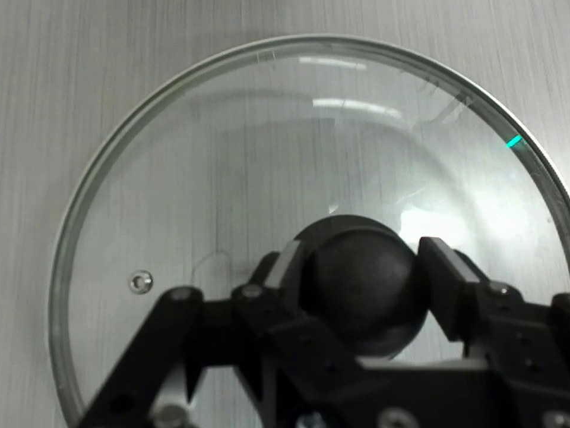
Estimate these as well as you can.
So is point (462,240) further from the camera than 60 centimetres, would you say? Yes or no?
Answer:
no
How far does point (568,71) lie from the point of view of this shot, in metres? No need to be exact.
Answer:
0.28 metres
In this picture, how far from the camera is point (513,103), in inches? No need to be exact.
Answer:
11 inches
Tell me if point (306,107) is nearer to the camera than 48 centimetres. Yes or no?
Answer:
yes
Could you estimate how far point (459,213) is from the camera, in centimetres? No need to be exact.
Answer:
25 centimetres
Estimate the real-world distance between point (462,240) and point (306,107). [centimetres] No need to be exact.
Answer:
11 centimetres
